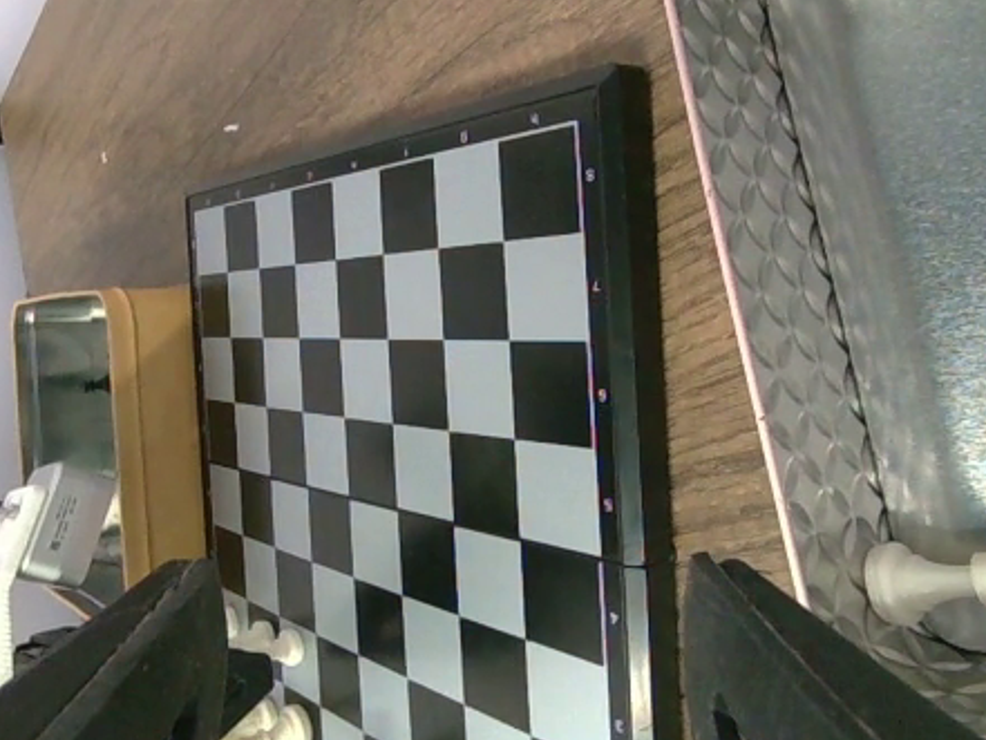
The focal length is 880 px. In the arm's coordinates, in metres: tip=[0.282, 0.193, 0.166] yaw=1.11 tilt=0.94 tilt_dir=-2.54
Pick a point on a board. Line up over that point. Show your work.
Board: pixel (430, 338)
Spot straight below the gripper: (976, 446)
Error right in the picture ≈ -0.169 m
Error up in the picture ≈ 0.015 m
Picture right, in the arm's axes = (cos(yaw), sin(yaw)) = (cos(1.11), sin(1.11)) = (0.445, 0.896)
Picture up, in the arm's axes = (-sin(yaw), cos(yaw)) = (-0.896, 0.445)
Move = error right × picture right + error up × picture up = -0.169 × (0.445, 0.896) + 0.015 × (-0.896, 0.445) = (-0.089, -0.145) m
Target = tip + move = (0.282, 0.193) + (-0.089, -0.145) = (0.193, 0.048) m
Distance to move = √((-0.089)² + (-0.145)²) = 0.170 m
Already lined up (within 0.02 m)? 0.170 ≥ 0.02, so no
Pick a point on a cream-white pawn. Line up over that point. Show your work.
Cream-white pawn: pixel (291, 734)
Spot straight below the gripper: (976, 446)
Error right in the picture ≈ -0.261 m
Error up in the picture ≈ -0.165 m
Picture right, in the arm's axes = (cos(yaw), sin(yaw)) = (cos(1.11), sin(1.11)) = (0.445, 0.896)
Picture up, in the arm's axes = (-sin(yaw), cos(yaw)) = (-0.896, 0.445)
Move = error right × picture right + error up × picture up = -0.261 × (0.445, 0.896) + (-0.165) × (-0.896, 0.445) = (0.032, -0.307) m
Target = tip + move = (0.282, 0.193) + (0.032, -0.307) = (0.314, -0.114) m
Distance to move = √(0.032² + (-0.307)²) = 0.309 m
Already lined up (within 0.02 m)? 0.309 ≥ 0.02, so no
